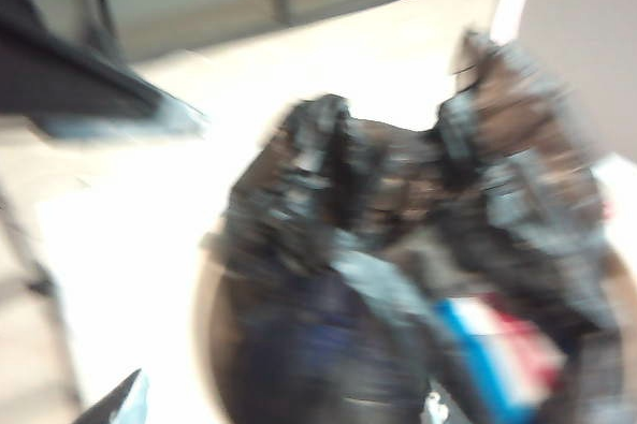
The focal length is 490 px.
- Is the black garbage bag @ (x=364, y=224) on the left or right of the gripper as seen in the photo?
- right
- fingertips to the black garbage bag @ (x=364, y=224), forward component along the gripper's pointing direction only?
- approx. 124 millimetres
